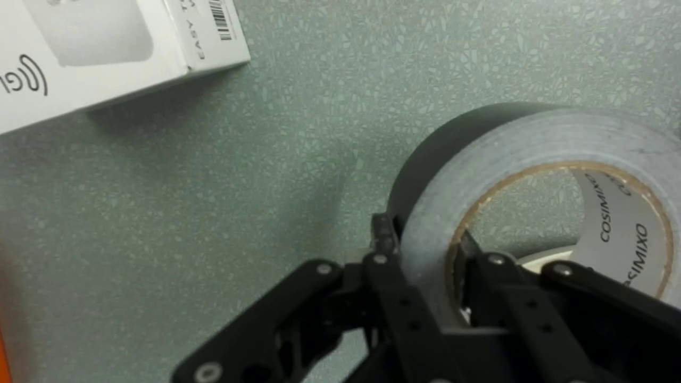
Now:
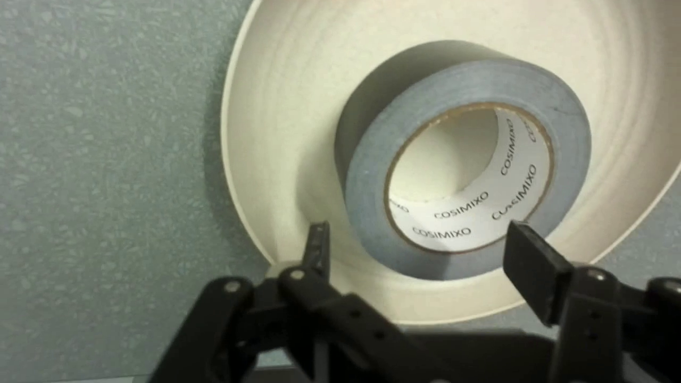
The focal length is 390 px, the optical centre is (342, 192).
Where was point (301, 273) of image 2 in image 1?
on the gripper
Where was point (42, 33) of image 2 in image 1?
hidden
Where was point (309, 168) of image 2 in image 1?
hidden
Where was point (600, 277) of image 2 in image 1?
on the gripper
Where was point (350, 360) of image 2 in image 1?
on the gripper
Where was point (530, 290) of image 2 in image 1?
on the gripper
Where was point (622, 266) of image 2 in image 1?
out of view
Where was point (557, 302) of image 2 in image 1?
on the gripper
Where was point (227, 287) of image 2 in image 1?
on the gripper
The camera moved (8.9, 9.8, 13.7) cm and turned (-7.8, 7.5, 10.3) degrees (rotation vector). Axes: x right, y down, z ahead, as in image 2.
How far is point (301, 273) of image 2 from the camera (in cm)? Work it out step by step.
In image 1: it moves with the camera, so can't triangulate
Estimated depth ~ 11.9 cm
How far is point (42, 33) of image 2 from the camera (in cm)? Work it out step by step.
In image 1: hidden, so can't triangulate
Estimated depth ~ 18.1 cm
